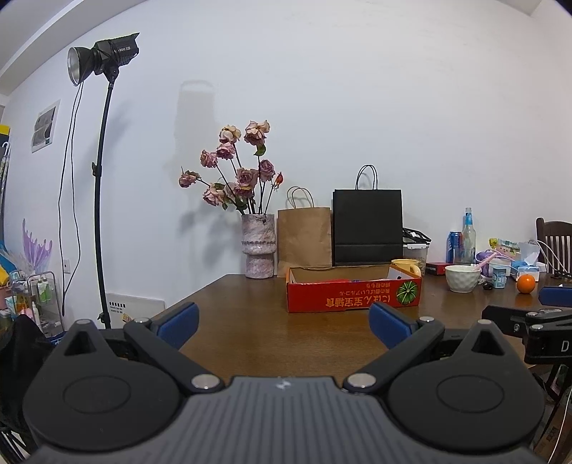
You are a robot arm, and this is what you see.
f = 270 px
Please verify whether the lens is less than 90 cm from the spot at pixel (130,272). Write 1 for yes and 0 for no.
0

